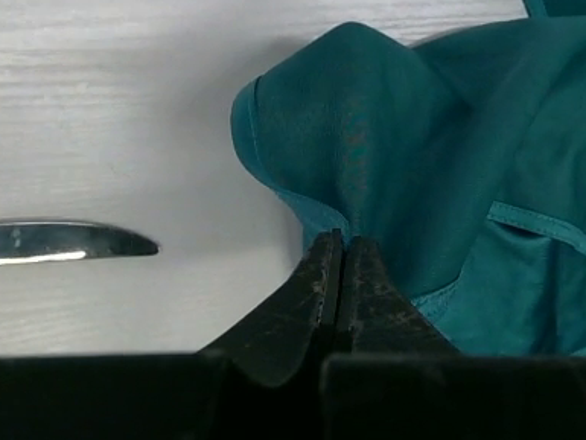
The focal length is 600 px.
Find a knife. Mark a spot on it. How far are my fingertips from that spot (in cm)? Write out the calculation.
Where the fingertips would meet: at (347, 247), depth: about 14.9 cm
Knife: at (37, 241), depth: about 23.4 cm
Ahead = object depth - fingertip depth = 23.4 - 14.9 = 8.5 cm
Right of the fingertips: about -12.7 cm
Down from the fingertips: about 0.7 cm
Distance = sqrt(ahead^2 + right^2 + down^2) = sqrt(8.5^2 + (-12.7)^2 + 0.7^2) = 15.3 cm
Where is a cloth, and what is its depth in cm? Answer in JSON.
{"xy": [571, 174], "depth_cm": 27.3}
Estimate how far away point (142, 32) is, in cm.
23.4
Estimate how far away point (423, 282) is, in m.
0.189
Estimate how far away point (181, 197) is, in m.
0.250
